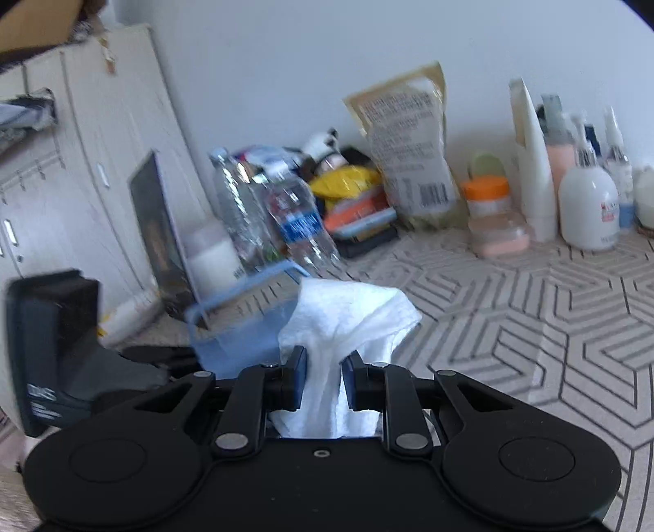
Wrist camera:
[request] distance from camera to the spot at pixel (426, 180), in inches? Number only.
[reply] 14.8
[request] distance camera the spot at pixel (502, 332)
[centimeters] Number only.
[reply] 19.6
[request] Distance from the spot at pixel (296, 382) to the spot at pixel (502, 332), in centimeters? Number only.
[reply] 17.5
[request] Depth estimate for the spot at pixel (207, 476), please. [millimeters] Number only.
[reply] 46
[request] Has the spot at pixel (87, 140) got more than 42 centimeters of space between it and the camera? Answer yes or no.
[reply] yes
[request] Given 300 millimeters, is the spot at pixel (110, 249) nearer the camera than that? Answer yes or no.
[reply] no
